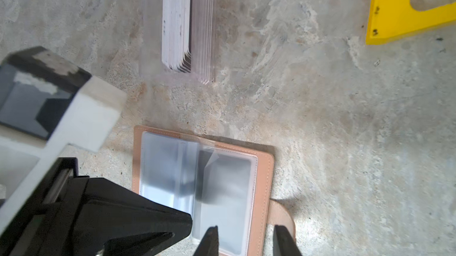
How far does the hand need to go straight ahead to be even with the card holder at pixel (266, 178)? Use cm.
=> ~7.8 cm
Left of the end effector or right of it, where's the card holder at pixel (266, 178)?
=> right
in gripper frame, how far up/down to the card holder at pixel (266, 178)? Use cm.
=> down 3.5 cm
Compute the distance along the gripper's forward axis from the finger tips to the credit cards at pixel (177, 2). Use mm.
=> ~81 mm
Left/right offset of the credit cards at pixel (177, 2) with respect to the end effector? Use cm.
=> left 4.0 cm
